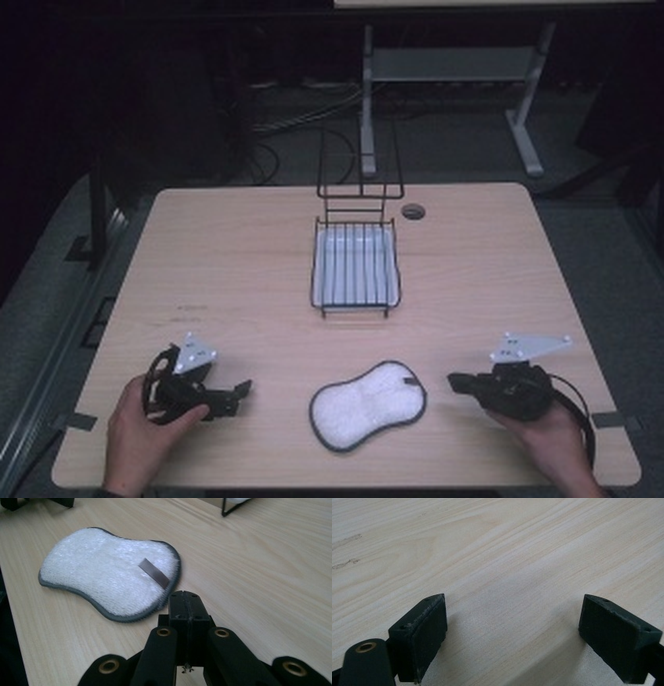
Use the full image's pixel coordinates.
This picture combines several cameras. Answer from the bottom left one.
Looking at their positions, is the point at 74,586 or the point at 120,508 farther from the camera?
the point at 120,508

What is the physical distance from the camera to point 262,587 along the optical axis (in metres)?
0.155

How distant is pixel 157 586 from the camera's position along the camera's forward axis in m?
0.160

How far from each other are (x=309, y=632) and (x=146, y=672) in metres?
0.139

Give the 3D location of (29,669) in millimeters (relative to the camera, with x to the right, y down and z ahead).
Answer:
(-120, 68, 149)

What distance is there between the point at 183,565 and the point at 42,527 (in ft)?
0.820

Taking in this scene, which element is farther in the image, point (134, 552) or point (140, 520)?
point (140, 520)

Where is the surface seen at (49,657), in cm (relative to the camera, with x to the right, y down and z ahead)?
(-10.5, 5.9, 15.2)

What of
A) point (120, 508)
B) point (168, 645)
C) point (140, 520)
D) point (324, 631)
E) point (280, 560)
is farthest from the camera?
point (120, 508)

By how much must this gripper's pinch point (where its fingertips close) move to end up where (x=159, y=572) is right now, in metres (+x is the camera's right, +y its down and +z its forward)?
(-0.014, -0.026, 0.054)

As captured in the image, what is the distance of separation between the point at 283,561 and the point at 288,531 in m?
0.044

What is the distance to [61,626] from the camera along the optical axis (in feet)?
0.550

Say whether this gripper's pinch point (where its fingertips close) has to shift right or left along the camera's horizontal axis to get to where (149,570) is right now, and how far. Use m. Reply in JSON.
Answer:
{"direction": "left", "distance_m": 0.024}

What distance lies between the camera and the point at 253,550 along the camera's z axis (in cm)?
17.9

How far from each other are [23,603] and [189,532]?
0.690 feet

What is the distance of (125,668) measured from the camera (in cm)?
5.4

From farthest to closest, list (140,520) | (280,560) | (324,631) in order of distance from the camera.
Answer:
(140,520) > (280,560) > (324,631)

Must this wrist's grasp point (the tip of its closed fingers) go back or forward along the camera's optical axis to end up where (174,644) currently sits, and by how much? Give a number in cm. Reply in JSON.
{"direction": "back", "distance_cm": 5.0}

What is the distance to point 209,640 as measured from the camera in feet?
0.221

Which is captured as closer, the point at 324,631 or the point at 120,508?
the point at 324,631

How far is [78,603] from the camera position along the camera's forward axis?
18.0 centimetres

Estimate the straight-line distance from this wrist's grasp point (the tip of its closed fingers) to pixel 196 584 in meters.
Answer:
0.061

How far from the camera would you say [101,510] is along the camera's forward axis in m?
0.273

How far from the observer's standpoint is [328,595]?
0.462ft

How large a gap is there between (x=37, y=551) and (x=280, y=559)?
31.1cm

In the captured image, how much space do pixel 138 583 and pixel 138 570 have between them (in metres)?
0.016

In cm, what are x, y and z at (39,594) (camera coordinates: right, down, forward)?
(-14.7, 0.3, 19.6)
